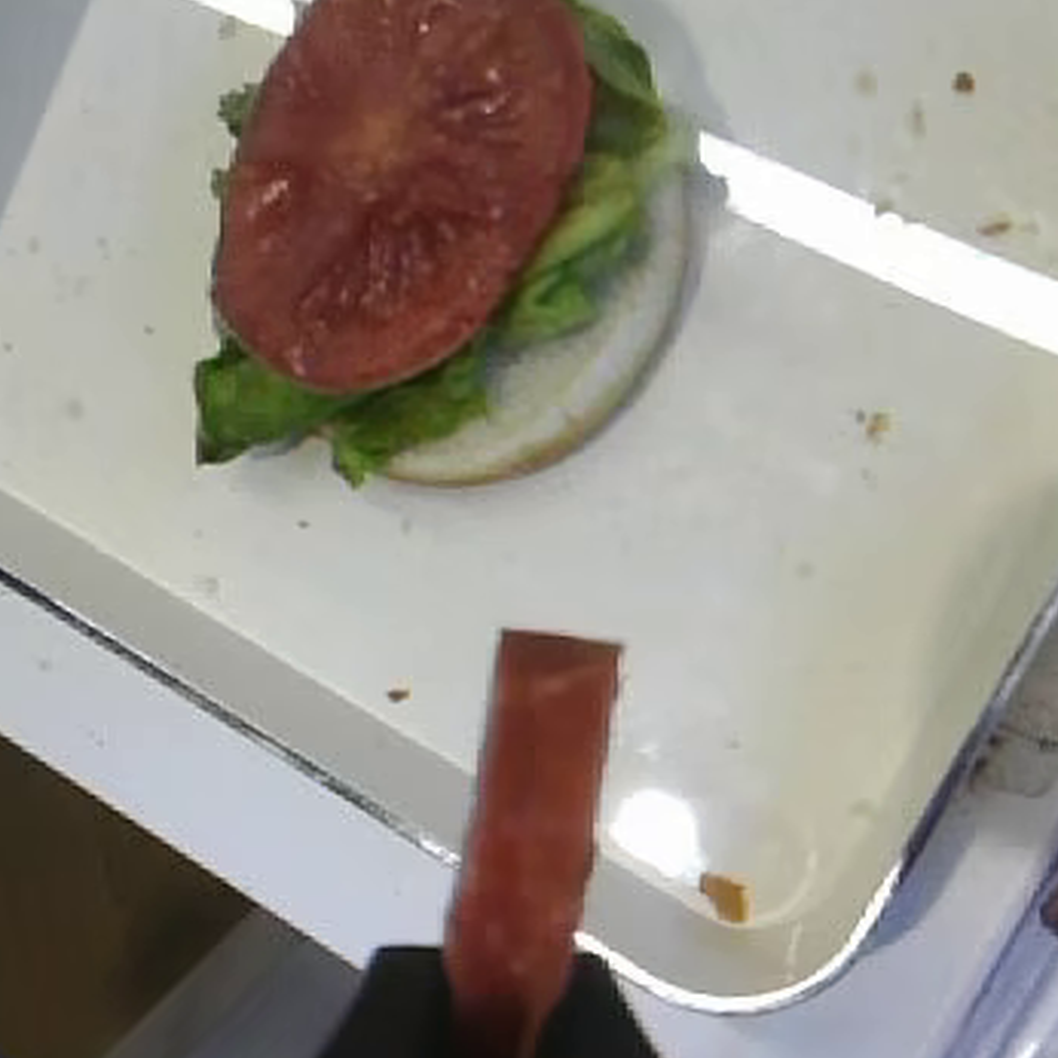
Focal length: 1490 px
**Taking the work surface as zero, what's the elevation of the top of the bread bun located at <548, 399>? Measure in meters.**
0.019

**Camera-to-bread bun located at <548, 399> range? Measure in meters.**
0.280

